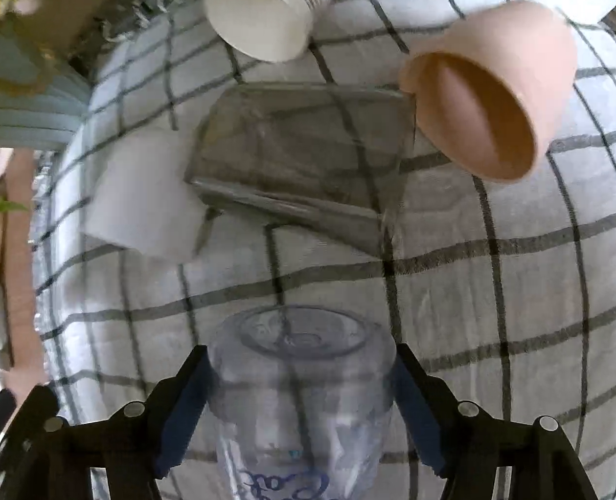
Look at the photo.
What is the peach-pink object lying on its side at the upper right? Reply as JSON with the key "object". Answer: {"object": "cup"}
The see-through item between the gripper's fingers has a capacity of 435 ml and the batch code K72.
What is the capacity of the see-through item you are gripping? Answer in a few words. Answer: 435 ml
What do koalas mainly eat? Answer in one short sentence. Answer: Koalas mainly eat eucalyptus leaves.
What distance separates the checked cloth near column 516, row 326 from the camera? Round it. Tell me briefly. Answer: Around 12 cm.
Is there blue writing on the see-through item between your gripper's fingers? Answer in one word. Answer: Yes
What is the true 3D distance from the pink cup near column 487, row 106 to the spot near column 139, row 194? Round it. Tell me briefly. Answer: About 17 cm apart.
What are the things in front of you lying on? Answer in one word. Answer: Cloth
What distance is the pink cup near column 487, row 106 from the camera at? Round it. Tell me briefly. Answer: The depth is 11 cm.
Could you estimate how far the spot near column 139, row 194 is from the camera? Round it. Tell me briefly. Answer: 13 cm or so.
